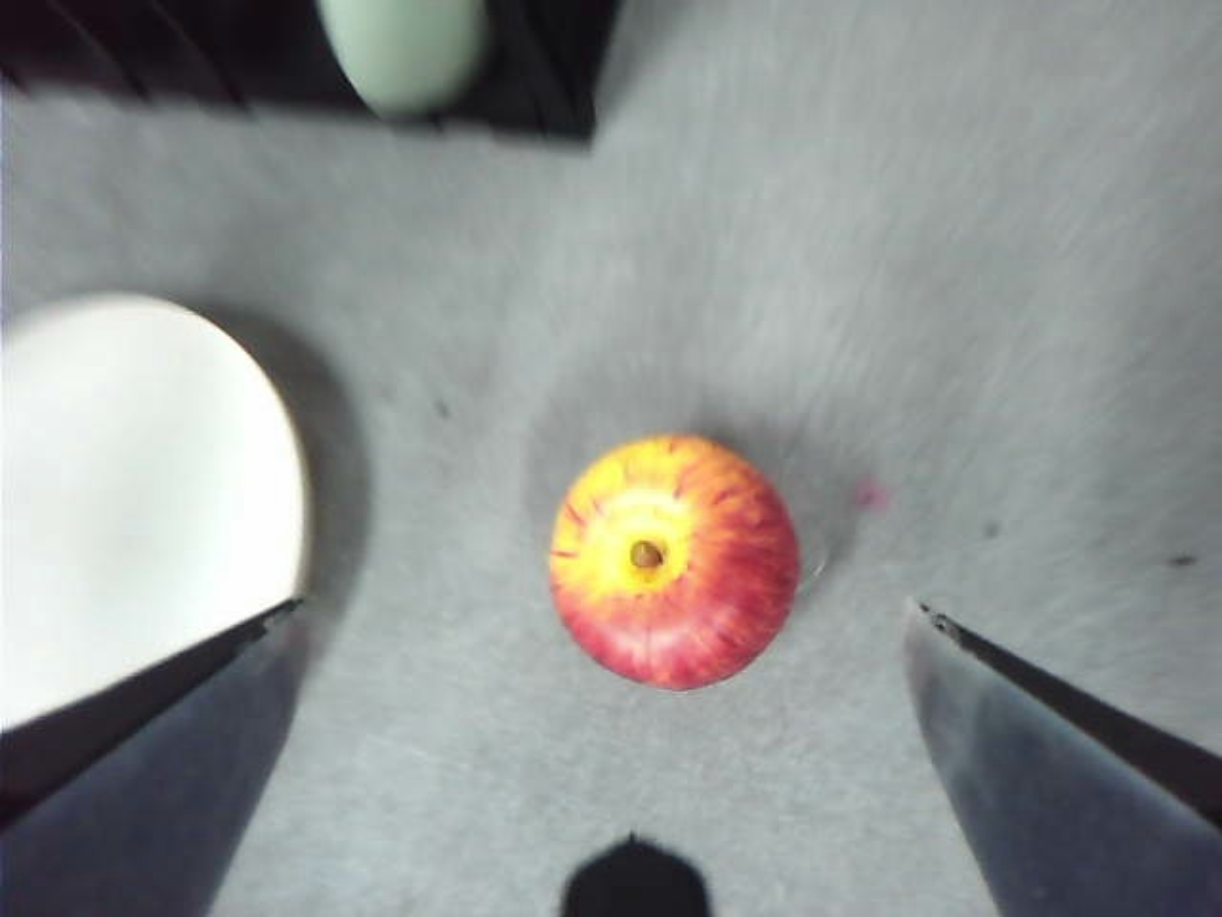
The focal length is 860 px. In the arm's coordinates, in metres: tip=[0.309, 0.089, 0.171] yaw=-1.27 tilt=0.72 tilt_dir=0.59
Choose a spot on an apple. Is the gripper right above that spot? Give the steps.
Apple: at (673, 558)
Spot straight below the gripper: (713, 667)
Gap right in the image: about -0.009 m
Gap up in the image: about 0.028 m
Image right, in the arm's axes = (cos(yaw), sin(yaw)) = (cos(-1.27), sin(-1.27)) = (0.296, -0.955)
Image up, in the arm's axes = (-sin(yaw), cos(yaw)) = (0.955, 0.296)
Move = gap right * image right + gap up * image up = -0.009 * (0.296, -0.955) + 0.028 * (0.955, 0.296) = (0.024, 0.017) m
New position = tip + move = (0.309, 0.089) + (0.024, 0.017) = (0.333, 0.106) m
Distance to move = sqrt(0.024^2 + 0.017^2) = 0.029 m
Lined up (within 0.02 m)? 0.029 >= 0.02, so no
